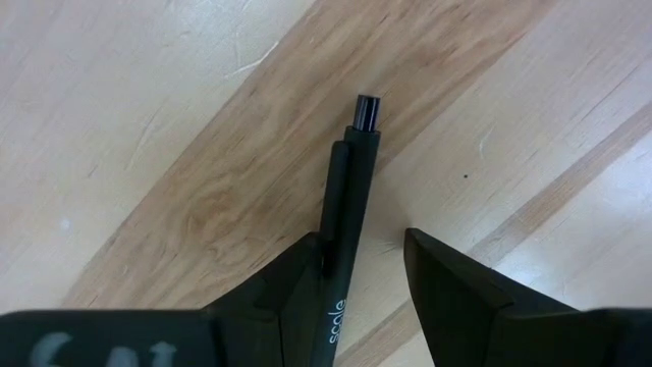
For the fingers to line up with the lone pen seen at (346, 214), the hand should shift 0.5cm left.
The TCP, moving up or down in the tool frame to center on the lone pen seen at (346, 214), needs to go 1.6cm up.
